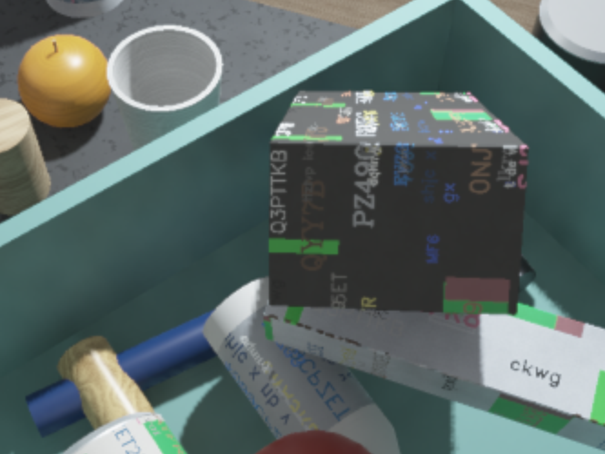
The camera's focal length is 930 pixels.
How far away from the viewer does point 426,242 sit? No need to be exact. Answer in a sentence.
It's about 35 cm away.
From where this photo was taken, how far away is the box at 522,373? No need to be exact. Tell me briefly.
43 cm, roughly.
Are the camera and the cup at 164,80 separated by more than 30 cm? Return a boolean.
true
